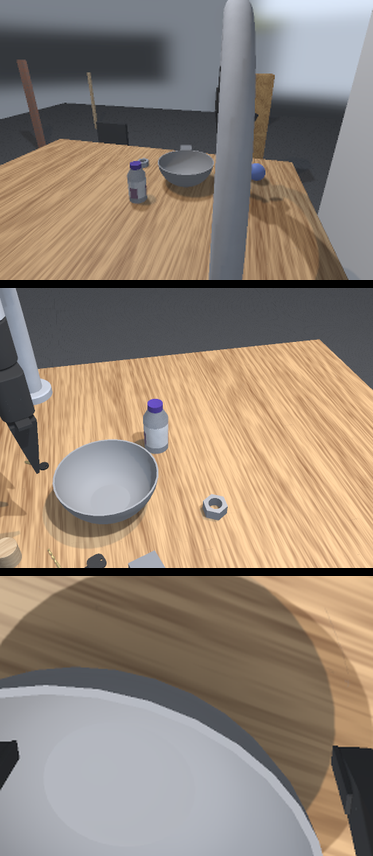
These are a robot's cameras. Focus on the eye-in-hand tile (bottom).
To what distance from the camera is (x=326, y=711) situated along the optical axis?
9.66 inches

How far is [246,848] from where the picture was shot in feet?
0.858

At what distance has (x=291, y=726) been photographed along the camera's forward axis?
251 millimetres

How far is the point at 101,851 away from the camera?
0.954 ft
